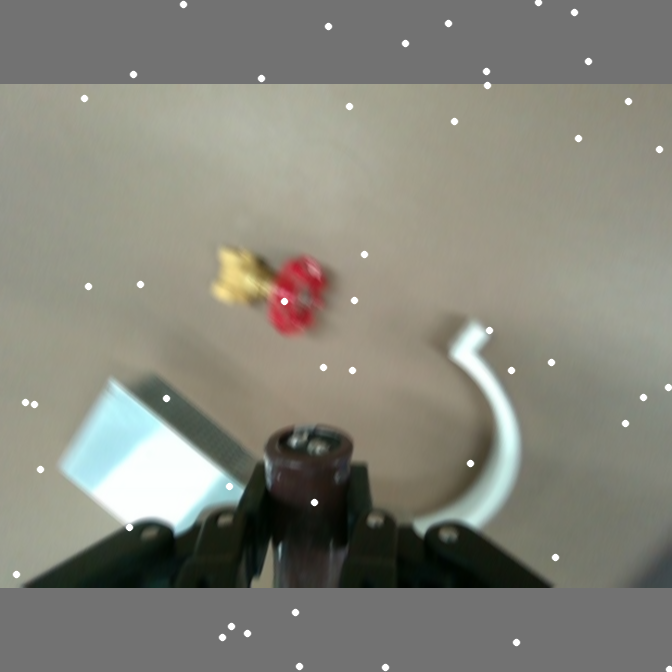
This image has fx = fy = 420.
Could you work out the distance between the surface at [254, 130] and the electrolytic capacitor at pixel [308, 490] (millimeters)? 246
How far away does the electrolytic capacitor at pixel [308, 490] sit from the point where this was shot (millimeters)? 127
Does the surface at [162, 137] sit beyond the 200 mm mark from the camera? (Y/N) Y
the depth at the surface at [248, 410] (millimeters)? 328
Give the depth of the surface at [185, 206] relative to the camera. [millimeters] 302
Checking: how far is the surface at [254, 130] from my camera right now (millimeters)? 283
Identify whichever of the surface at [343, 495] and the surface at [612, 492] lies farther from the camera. surface at [612, 492]
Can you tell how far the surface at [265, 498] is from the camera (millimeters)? 137
